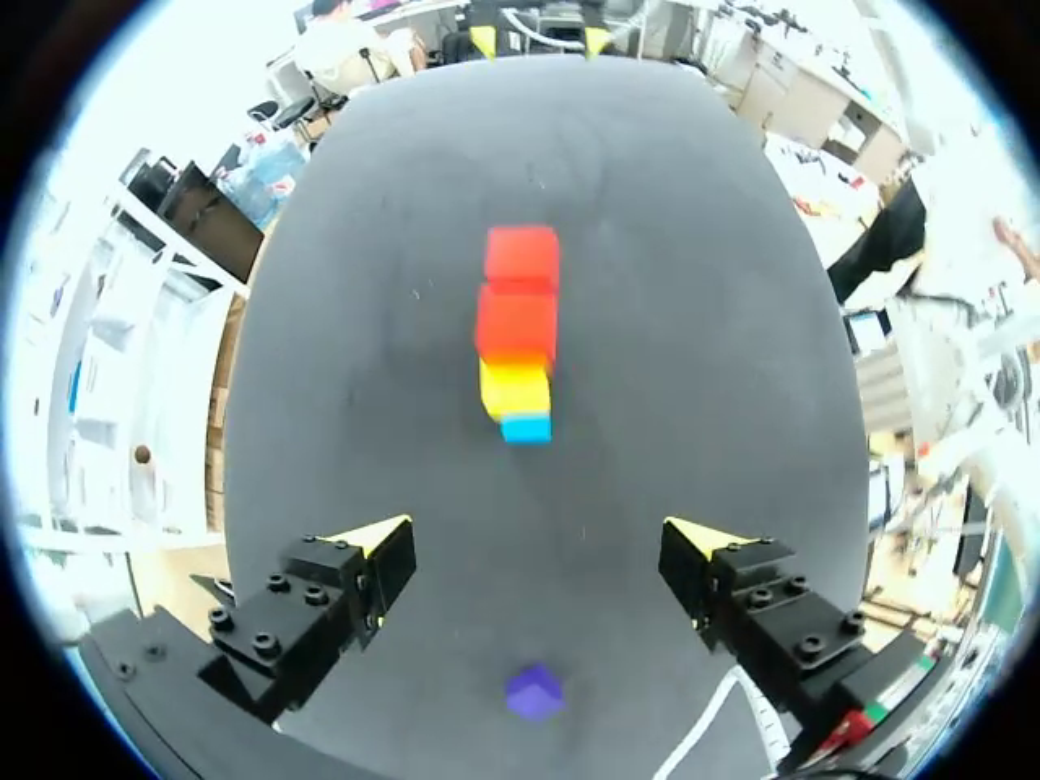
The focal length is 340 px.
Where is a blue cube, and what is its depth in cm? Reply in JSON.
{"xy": [522, 429], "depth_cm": 22.0}
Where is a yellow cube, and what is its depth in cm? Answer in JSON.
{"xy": [511, 389], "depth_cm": 16.4}
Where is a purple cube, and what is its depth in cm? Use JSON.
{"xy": [532, 691], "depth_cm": 17.7}
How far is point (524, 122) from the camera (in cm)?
33.2
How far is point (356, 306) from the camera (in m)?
0.279
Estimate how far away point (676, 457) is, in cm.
23.9
